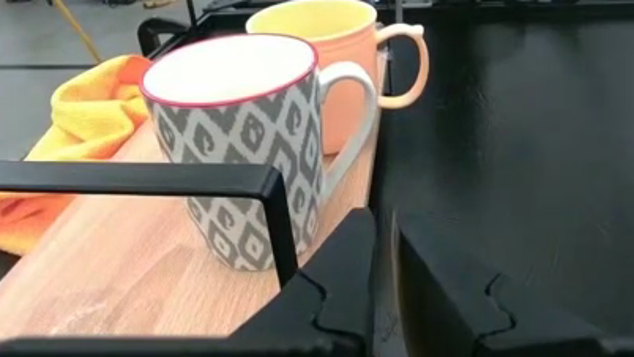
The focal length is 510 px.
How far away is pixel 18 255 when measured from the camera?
0.359 m

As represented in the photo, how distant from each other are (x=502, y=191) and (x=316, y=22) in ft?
0.557

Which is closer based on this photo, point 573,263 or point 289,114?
point 289,114

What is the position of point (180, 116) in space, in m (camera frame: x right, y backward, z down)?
(-0.054, -0.205, -0.025)

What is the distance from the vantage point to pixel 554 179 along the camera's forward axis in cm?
35.0

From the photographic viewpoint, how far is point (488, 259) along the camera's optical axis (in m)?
0.299

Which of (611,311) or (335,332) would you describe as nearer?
(335,332)

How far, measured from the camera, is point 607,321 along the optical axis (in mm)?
257

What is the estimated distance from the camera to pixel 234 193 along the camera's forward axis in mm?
107

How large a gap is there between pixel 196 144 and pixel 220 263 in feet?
0.278

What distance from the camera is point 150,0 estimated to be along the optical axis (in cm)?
327.9

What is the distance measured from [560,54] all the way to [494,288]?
50.8 cm

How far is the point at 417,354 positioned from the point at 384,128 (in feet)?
1.146

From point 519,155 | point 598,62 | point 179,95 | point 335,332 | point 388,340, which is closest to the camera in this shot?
point 335,332

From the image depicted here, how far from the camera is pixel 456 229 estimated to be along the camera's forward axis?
32.1 cm

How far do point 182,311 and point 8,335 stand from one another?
8.2 centimetres

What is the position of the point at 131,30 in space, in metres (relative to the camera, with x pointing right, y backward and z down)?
(-1.050, -2.887, -0.839)

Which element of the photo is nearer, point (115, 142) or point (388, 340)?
point (388, 340)

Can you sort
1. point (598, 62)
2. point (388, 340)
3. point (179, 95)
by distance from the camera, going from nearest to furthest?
point (179, 95), point (388, 340), point (598, 62)

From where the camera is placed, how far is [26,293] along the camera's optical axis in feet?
0.891

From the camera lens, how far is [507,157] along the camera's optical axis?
37.6 centimetres

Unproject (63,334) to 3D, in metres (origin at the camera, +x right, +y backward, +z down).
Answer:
(-0.119, -0.249, 0.073)

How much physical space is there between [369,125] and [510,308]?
19.8cm
